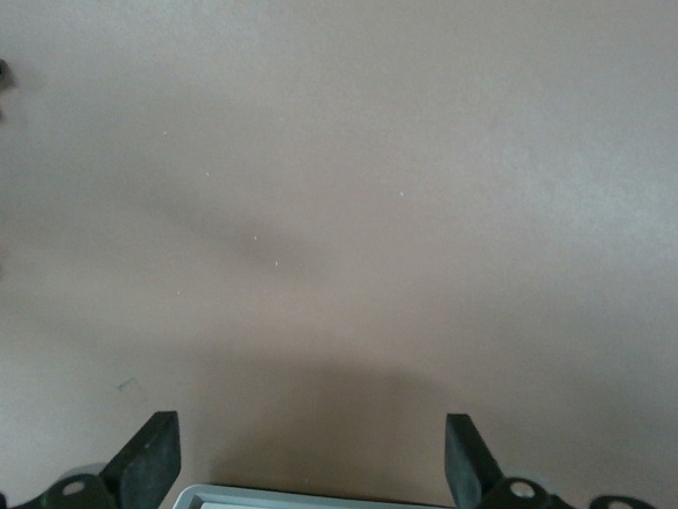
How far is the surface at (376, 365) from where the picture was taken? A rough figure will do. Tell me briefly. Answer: The distance between the lens and the surface at (376, 365) is 37 cm.
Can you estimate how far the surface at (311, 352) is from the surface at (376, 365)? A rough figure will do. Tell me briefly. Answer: The 3D distance between the surface at (376, 365) and the surface at (311, 352) comes to 5 cm.
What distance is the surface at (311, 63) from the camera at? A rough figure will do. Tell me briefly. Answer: The camera is separated from the surface at (311, 63) by 32 cm.
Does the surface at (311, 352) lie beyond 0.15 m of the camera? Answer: yep
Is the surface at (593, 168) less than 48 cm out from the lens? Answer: yep
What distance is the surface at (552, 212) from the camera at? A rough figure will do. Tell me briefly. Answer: Relative to the camera, the surface at (552, 212) sits at a depth of 33 cm.
